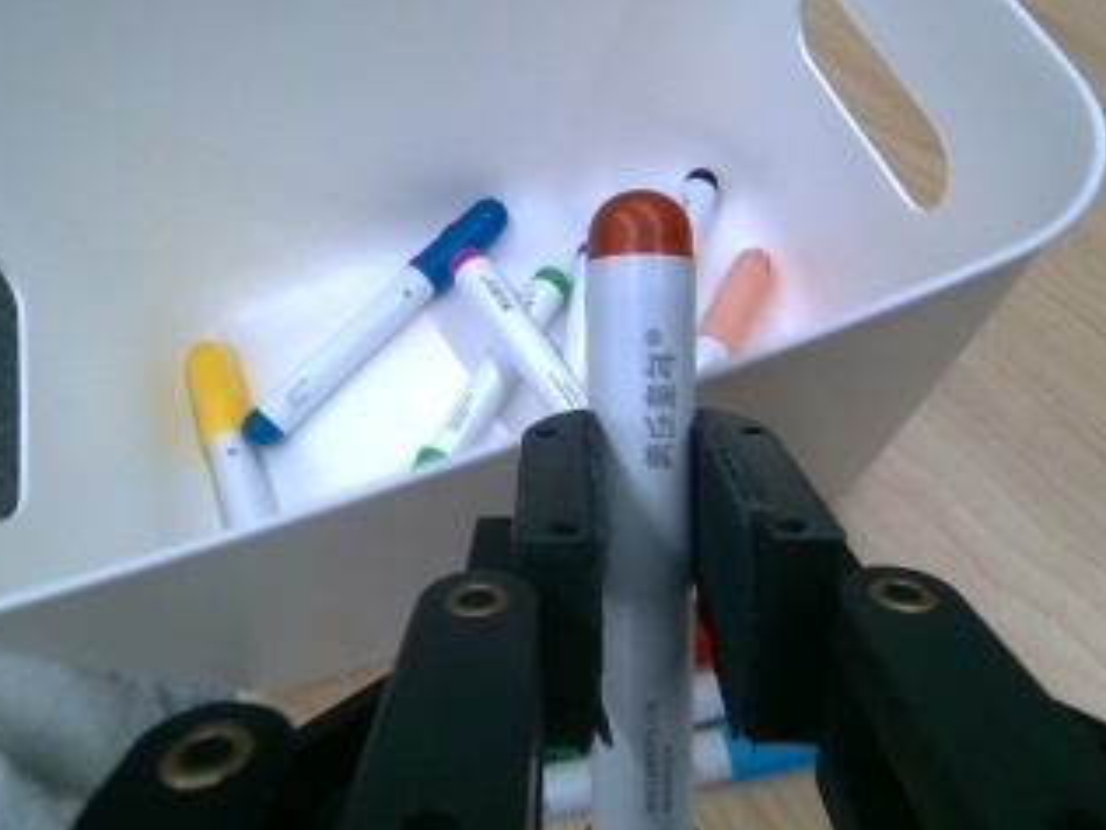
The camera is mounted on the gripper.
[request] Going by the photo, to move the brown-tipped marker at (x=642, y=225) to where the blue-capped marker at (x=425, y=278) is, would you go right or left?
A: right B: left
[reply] B
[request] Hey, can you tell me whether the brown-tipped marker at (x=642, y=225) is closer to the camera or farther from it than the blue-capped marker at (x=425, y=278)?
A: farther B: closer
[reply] B
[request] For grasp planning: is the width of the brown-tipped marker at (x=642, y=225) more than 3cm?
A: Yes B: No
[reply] B
